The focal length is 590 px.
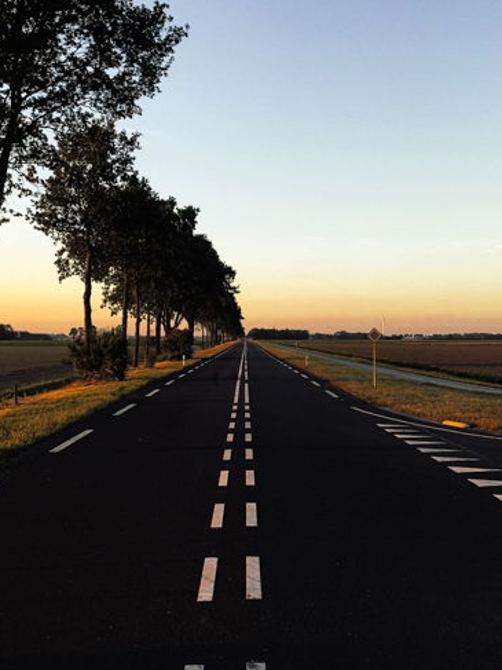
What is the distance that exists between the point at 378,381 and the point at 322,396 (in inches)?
326

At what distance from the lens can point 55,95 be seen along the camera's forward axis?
18.0m

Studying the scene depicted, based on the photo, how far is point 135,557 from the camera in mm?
5775

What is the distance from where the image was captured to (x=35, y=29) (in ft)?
54.3

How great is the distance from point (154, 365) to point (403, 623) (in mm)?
43238

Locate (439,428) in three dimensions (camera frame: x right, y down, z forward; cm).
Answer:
(464, 229, 1490)

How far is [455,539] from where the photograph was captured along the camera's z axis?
6.46 meters

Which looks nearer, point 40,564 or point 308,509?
point 40,564

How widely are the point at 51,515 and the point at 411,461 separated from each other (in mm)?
6288

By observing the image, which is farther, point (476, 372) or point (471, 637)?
point (476, 372)

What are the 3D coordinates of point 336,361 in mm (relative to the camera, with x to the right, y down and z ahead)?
(8296, 2498, 58237)

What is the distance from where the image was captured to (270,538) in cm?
640

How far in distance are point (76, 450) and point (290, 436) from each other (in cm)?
459

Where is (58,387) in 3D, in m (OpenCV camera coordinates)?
(-9.97, 2.69, 30.61)

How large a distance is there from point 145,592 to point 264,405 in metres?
14.4

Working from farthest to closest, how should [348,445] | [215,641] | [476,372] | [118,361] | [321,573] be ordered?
[476,372], [118,361], [348,445], [321,573], [215,641]

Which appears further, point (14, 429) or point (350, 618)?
point (14, 429)

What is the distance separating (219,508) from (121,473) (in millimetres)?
2453

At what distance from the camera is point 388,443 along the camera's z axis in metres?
12.5

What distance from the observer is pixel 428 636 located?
14.2 ft

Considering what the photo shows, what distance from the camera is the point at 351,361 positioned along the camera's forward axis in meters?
61.1

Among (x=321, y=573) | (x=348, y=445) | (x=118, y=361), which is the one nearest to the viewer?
(x=321, y=573)

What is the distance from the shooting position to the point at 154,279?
45244 millimetres
